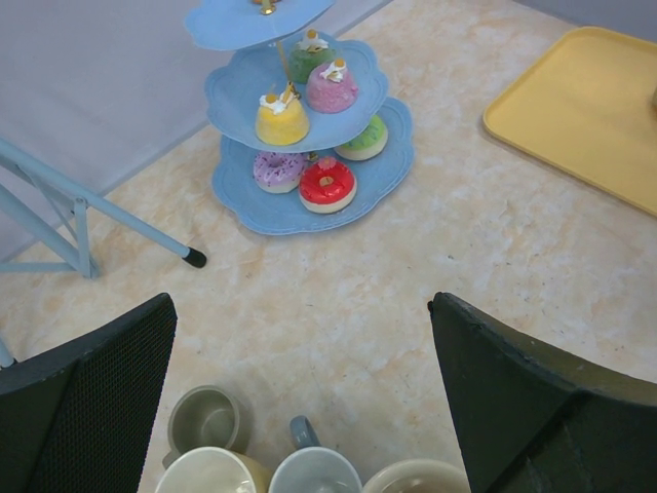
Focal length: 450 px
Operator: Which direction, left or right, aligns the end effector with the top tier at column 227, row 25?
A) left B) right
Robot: A) left
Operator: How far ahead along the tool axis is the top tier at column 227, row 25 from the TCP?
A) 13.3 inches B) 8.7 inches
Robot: A) 13.3 inches
